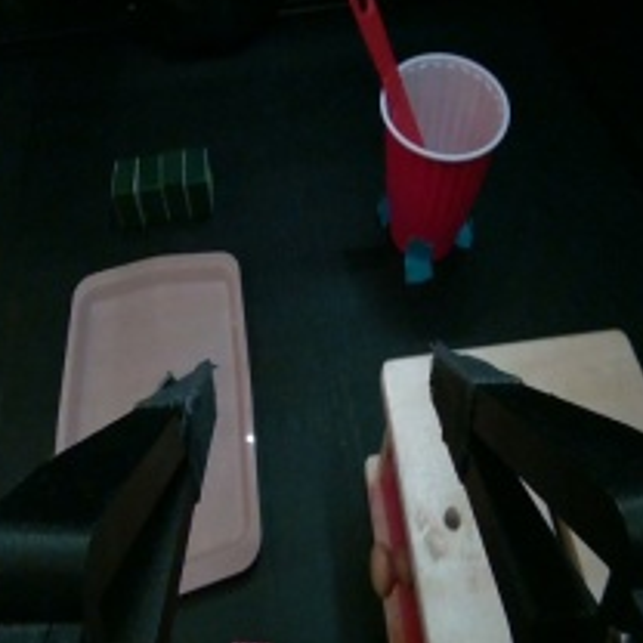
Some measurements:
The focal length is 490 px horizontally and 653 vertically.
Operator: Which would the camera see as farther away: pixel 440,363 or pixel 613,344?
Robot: pixel 613,344
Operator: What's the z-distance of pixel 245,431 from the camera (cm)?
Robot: I'd estimate 37.5 cm.
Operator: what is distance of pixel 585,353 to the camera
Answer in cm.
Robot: It's 29.3 cm away.
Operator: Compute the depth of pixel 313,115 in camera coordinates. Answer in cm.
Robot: Maybe 56.7 cm.
